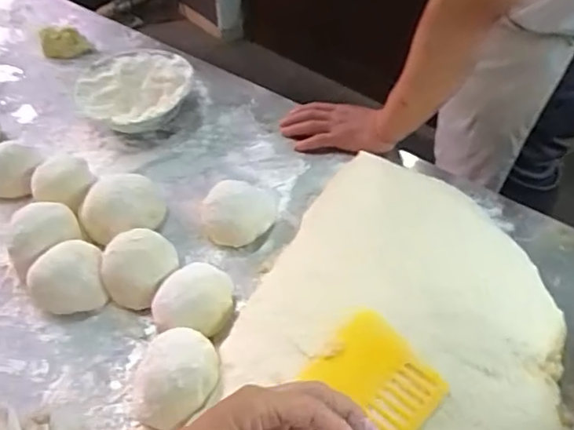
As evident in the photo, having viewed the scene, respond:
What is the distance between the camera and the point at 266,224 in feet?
2.451

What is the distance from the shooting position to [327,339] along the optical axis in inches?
22.82

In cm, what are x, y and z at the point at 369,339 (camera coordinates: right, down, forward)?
(8.4, 12.6, 56.9)

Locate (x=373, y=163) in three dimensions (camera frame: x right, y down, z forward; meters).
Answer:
(0.124, -0.074, 0.806)

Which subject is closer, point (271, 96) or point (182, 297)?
point (182, 297)

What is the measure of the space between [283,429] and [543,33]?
2.208 feet

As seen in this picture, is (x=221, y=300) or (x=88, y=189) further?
(x=88, y=189)

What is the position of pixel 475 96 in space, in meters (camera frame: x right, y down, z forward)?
(0.312, -0.197, 0.927)

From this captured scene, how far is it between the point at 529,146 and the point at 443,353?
0.510 meters

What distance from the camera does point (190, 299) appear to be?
2.119ft

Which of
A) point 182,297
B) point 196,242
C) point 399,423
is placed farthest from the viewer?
point 196,242

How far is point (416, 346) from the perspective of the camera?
0.585 m

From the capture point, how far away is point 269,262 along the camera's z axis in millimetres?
726

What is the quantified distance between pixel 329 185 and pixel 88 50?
0.554 m

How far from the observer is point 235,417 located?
36.2 cm

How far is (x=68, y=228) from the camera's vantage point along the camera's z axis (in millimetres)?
712

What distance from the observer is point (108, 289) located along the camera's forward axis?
68.5 centimetres

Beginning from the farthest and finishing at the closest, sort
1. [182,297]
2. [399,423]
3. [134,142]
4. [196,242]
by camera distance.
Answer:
[134,142], [196,242], [182,297], [399,423]

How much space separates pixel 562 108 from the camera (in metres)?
0.860

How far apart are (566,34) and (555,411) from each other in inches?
20.05

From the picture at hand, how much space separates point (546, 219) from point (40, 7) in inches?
41.36

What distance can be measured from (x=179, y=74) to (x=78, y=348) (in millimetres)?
465
